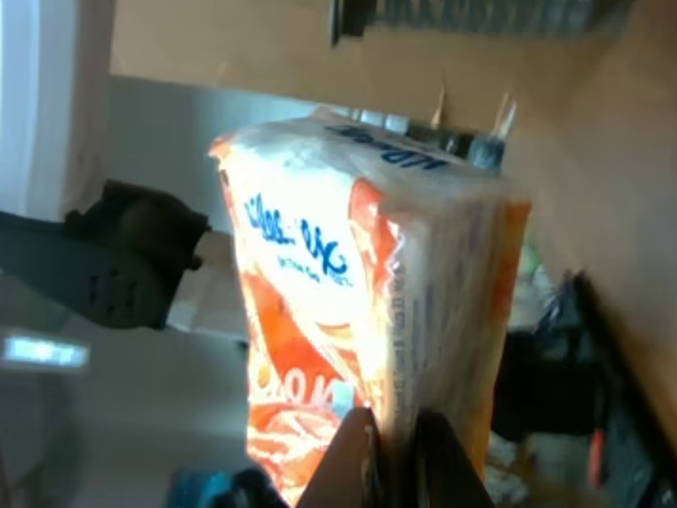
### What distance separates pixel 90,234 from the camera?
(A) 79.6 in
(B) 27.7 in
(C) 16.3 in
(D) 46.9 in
(C) 16.3 in

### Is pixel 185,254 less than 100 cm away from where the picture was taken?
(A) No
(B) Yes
(B) Yes

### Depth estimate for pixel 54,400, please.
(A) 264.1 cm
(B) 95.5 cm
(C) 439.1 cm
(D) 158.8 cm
(C) 439.1 cm

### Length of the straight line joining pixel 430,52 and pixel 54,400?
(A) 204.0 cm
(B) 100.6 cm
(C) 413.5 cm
(C) 413.5 cm

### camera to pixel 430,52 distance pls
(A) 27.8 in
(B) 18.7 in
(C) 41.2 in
(C) 41.2 in

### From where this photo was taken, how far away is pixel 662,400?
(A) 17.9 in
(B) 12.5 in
(A) 17.9 in

